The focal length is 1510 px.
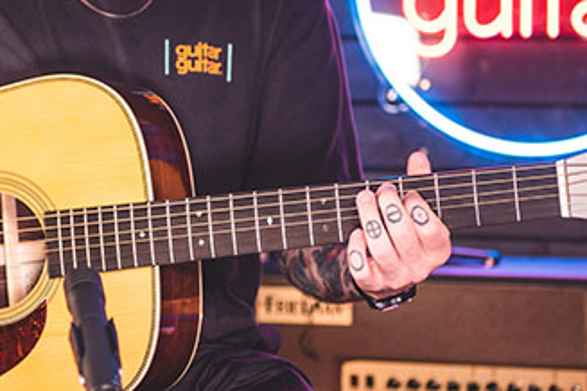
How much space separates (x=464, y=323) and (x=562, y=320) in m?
0.18

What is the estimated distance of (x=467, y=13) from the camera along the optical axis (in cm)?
324

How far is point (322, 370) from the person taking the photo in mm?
2983

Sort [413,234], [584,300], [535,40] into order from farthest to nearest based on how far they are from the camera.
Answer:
[535,40] > [584,300] > [413,234]

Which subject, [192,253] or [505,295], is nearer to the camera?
[192,253]

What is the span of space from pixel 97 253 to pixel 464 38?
1641 millimetres

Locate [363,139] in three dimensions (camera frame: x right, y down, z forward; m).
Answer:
(0.16, -0.13, 3.49)

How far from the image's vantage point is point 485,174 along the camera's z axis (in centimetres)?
187

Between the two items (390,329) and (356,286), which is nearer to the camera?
(356,286)

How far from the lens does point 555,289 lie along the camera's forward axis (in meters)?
2.83

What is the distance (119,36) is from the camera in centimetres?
216

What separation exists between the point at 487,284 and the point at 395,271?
3.19 ft

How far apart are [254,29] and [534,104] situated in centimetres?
122

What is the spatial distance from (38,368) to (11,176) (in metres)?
0.25

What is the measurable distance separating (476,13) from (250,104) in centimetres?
113

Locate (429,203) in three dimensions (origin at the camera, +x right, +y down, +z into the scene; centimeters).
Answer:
(17, 1, 188)

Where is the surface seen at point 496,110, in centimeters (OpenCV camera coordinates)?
(44, -18, 335)

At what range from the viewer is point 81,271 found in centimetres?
147

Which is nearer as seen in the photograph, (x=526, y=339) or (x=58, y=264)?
(x=58, y=264)

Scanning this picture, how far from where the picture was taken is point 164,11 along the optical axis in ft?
7.21

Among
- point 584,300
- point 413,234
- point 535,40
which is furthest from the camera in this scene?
point 535,40

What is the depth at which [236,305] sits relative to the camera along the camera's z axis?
7.21 feet

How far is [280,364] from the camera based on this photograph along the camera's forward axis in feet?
6.89
